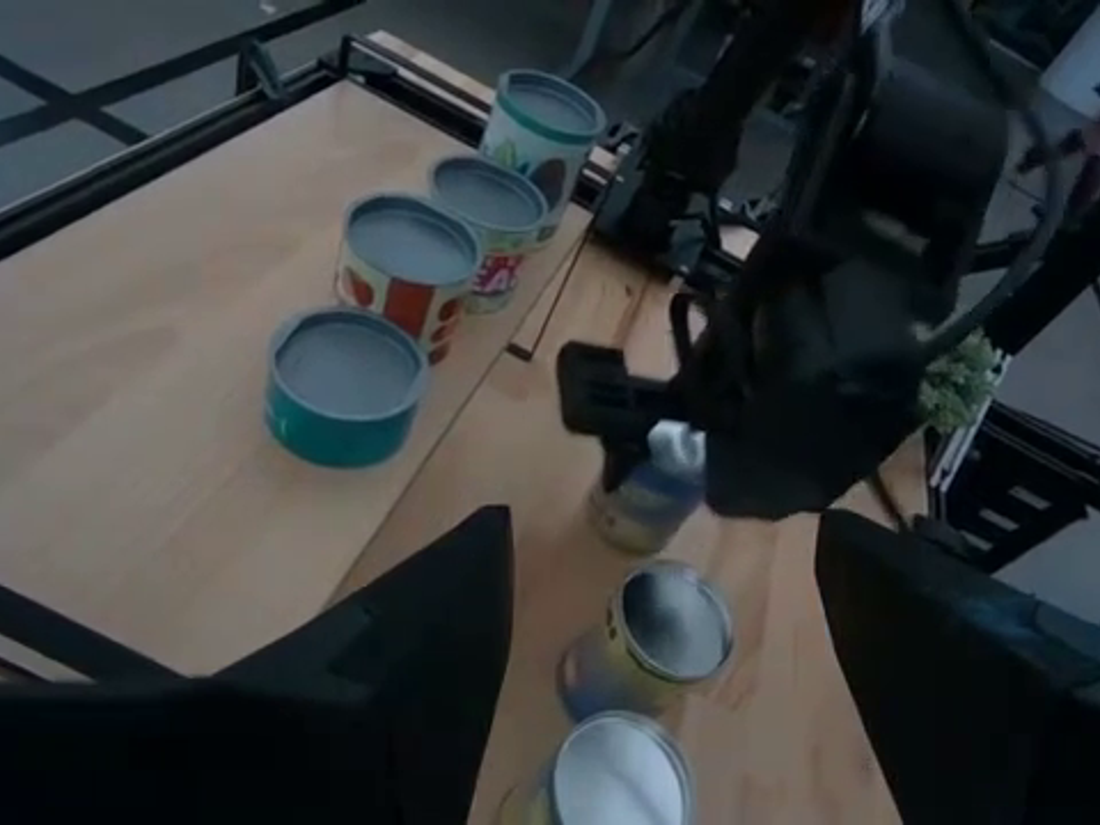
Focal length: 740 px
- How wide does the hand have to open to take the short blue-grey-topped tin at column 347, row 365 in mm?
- 61 mm
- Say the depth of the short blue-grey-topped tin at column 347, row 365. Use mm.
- 316 mm
